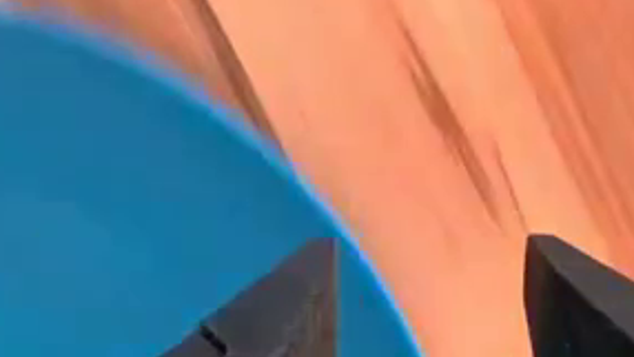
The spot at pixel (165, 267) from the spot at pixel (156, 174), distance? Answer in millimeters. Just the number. 21
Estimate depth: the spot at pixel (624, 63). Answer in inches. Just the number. 5.8
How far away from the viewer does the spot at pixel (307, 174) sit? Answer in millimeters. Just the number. 161
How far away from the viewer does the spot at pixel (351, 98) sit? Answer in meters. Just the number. 0.157
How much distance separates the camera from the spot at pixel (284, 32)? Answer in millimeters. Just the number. 157
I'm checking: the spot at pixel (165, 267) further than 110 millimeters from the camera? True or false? True
